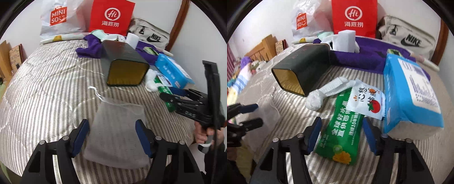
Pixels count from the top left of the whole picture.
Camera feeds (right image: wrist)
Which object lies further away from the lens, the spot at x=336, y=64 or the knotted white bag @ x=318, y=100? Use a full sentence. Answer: Ranking the spot at x=336, y=64 and the knotted white bag @ x=318, y=100 by depth, the farther comes out as the spot at x=336, y=64.
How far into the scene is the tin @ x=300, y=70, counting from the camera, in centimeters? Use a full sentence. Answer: The tin @ x=300, y=70 is at a depth of 12.2 cm.
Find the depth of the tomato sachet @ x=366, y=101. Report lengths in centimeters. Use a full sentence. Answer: Seen from the camera, the tomato sachet @ x=366, y=101 lies at a depth of 13.0 cm.
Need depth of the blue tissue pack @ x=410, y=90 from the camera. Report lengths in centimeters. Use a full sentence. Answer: The blue tissue pack @ x=410, y=90 sits 8.2 cm from the camera.
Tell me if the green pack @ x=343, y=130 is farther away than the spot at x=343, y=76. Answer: no
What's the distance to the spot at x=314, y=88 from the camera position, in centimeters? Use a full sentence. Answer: From the viewpoint of this photo, the spot at x=314, y=88 is 16.9 cm away.
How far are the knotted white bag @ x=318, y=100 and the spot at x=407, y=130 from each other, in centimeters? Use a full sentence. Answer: The actual distance between the knotted white bag @ x=318, y=100 and the spot at x=407, y=130 is close to 13.0 cm.
